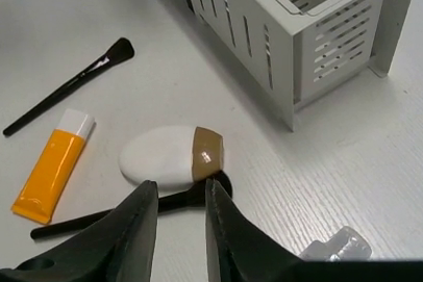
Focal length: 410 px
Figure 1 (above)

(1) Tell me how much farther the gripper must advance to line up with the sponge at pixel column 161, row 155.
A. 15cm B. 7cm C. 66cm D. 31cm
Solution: A
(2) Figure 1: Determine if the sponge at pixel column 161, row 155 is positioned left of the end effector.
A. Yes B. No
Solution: A
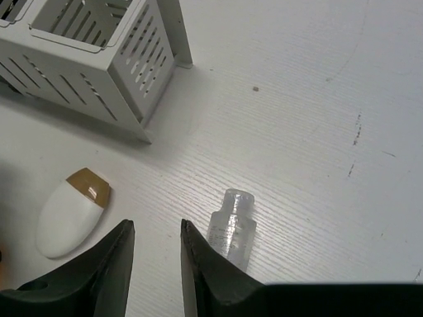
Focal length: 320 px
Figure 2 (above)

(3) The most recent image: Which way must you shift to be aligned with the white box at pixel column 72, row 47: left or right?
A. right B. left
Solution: B
